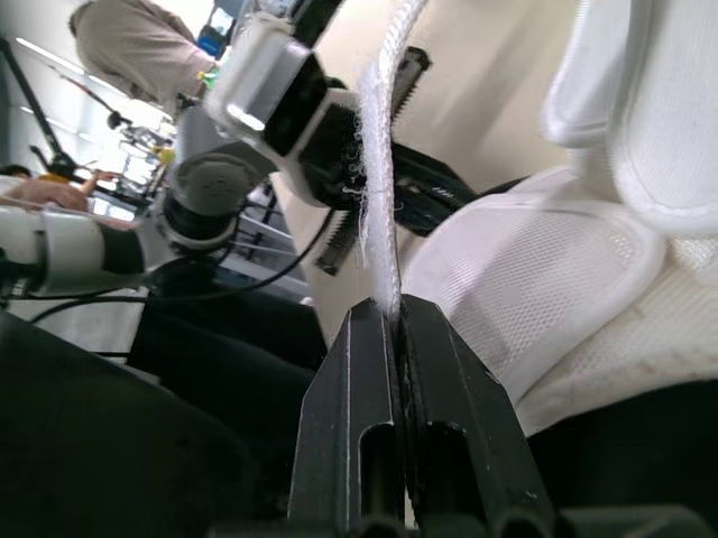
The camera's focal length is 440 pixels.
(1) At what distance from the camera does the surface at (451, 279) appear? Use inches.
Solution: Approximately 5.6in.
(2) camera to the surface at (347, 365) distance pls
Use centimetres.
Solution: The surface at (347, 365) sits about 7.0cm away.
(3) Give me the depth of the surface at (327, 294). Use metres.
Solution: Looks like 0.343m.
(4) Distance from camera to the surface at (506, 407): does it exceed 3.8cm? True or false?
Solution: true
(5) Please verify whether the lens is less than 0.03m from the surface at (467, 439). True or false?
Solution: false
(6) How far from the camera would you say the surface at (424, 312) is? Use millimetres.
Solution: Estimated at 82mm.
